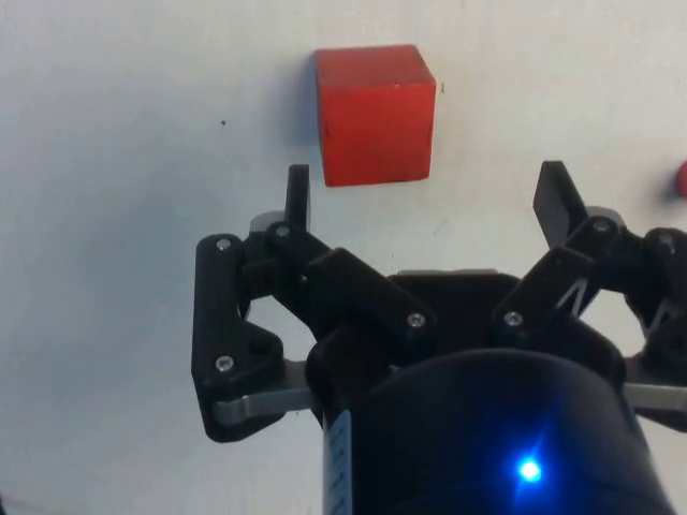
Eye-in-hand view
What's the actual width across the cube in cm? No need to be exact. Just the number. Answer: 5
